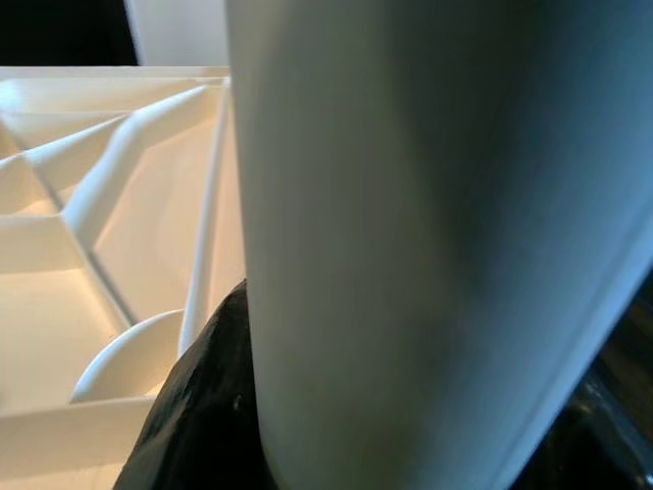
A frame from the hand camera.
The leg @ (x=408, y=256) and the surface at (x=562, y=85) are one inch apart.
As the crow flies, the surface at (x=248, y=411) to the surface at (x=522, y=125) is two inches.
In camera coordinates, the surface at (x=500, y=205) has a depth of two inches.
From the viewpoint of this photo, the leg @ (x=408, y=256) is two inches away.
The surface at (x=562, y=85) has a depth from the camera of two inches.
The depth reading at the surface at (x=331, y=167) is two inches.
